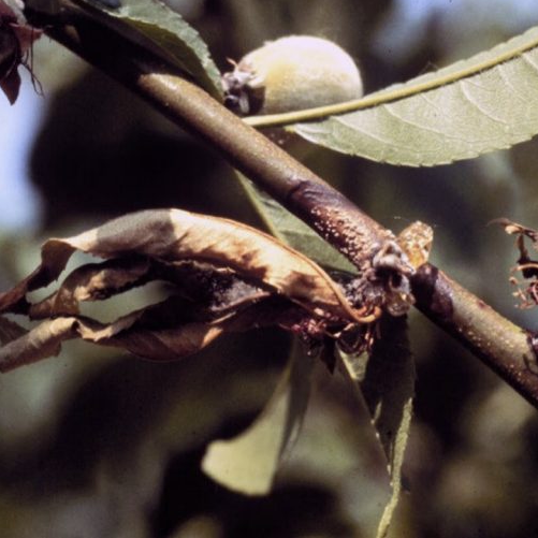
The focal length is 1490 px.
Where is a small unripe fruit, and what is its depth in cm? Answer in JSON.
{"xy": [292, 76], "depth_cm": 18.0}
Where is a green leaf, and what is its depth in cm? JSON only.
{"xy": [264, 434], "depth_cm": 21.5}
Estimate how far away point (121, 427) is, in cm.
24.9
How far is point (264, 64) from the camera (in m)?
0.183
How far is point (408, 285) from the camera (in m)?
0.146
